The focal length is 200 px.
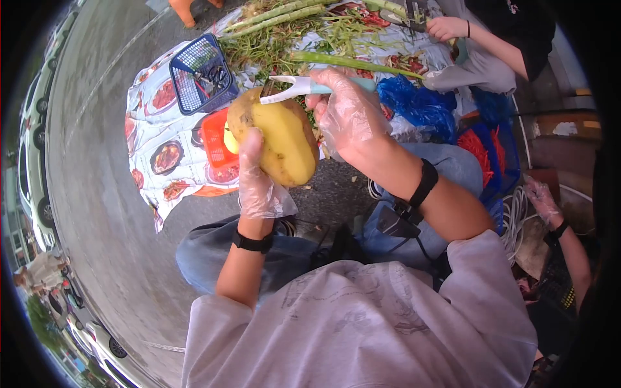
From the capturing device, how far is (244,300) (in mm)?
317

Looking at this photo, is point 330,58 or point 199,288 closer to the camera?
point 199,288

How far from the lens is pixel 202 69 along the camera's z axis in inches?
27.72

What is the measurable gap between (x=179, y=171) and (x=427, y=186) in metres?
0.953

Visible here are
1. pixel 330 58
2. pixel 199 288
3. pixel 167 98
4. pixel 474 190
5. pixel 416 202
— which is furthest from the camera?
pixel 167 98

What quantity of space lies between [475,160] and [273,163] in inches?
13.50

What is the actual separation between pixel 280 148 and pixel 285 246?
12.13 inches

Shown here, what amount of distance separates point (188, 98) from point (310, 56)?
0.526 metres

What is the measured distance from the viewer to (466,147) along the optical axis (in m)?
0.630

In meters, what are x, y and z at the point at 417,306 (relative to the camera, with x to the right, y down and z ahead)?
(0.144, 0.143, 0.193)

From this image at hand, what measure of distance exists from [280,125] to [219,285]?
301 millimetres

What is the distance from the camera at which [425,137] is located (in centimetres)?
70.6

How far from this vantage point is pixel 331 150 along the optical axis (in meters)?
0.239

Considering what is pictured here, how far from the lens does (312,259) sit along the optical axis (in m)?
0.453

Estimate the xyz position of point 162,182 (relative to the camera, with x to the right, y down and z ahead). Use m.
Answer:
(-0.707, -0.060, 0.808)

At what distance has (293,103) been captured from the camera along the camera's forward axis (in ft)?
0.776

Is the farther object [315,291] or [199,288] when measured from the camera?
[199,288]

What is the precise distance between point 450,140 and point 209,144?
932mm

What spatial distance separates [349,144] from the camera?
201mm

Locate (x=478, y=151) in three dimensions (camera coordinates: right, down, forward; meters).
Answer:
(0.763, -0.187, 0.607)

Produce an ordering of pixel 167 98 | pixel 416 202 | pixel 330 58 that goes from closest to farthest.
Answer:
pixel 416 202
pixel 330 58
pixel 167 98

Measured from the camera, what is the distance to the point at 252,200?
0.275 metres
